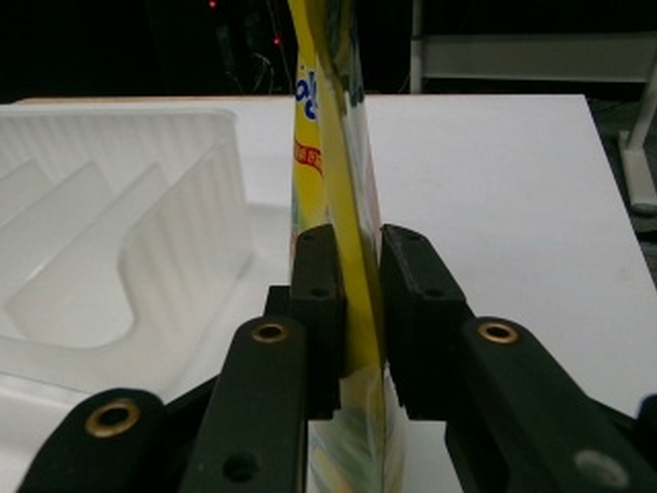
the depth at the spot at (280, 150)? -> 40.5cm from the camera.
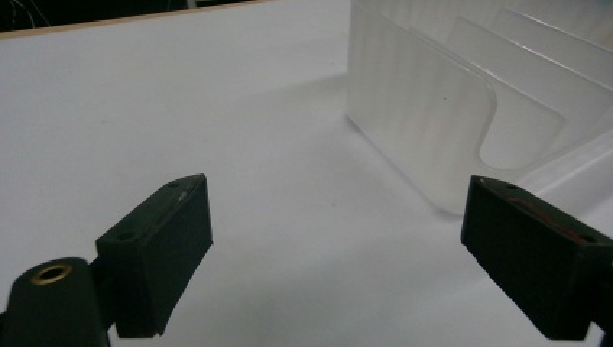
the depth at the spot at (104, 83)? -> 27.1cm from the camera.
